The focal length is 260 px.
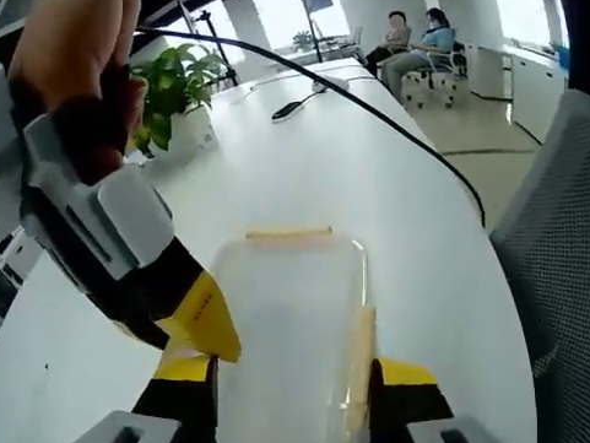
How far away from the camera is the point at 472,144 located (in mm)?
1847

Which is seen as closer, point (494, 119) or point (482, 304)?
point (482, 304)

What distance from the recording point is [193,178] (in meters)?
0.505

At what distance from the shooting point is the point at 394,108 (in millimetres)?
517

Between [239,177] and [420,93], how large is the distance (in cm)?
349.5

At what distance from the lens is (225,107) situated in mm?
1041

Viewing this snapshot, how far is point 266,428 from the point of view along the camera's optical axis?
5.55 inches

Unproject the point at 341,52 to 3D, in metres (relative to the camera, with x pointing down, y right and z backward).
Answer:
(-2.214, 0.599, -2.823)

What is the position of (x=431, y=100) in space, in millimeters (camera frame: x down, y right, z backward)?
(-1604, 1749, -2768)

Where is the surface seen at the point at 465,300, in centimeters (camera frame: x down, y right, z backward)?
(6.2, 14.1, -17.3)

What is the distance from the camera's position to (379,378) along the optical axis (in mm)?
82

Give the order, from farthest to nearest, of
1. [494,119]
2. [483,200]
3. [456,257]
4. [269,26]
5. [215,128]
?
1. [269,26]
2. [494,119]
3. [483,200]
4. [215,128]
5. [456,257]

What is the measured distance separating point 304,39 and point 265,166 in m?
4.218

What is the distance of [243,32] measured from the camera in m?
3.997

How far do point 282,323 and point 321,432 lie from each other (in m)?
0.099

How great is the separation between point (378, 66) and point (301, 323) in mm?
3289

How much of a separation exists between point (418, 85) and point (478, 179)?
2.395 metres

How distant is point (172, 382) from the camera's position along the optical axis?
0.070 meters

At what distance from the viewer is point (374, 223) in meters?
0.267

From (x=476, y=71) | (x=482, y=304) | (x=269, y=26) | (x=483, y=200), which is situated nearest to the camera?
(x=482, y=304)

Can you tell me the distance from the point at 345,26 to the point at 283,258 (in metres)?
4.585

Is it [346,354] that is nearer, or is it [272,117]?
[346,354]
